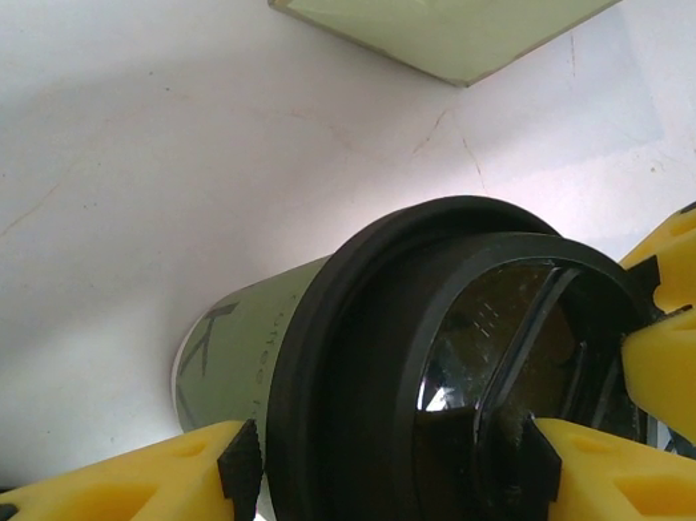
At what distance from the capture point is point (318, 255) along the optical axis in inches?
8.37

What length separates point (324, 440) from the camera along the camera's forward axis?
3.37 inches

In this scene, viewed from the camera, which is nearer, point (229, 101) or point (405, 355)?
point (405, 355)

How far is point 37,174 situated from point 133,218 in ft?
0.097

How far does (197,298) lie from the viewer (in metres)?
0.185

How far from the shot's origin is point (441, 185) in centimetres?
25.3

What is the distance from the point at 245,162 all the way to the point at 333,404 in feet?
0.436

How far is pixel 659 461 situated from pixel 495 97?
24.6 cm

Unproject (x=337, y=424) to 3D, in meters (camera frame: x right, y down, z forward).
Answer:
(-0.002, 0.026, 0.085)

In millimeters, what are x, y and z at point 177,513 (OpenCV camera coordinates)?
(-20, 30, 64)

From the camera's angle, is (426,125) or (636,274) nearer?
(636,274)

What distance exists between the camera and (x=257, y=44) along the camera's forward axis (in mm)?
206

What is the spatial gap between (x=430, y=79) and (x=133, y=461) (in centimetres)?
22.7

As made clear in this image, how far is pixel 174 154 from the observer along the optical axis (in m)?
0.185

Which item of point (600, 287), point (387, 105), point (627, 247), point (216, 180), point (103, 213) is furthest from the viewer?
point (627, 247)

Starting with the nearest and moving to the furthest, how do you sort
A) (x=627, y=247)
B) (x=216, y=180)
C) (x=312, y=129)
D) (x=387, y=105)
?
(x=216, y=180) < (x=312, y=129) < (x=387, y=105) < (x=627, y=247)

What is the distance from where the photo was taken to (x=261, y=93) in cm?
20.5

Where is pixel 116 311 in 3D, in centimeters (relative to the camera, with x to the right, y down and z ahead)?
(-7.3, 1.6, 17.0)

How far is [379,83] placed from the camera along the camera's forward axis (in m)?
0.238

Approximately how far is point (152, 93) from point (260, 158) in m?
0.043

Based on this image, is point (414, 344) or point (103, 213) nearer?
point (414, 344)

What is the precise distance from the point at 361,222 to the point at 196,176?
7.1 centimetres

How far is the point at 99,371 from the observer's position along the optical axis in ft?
0.545
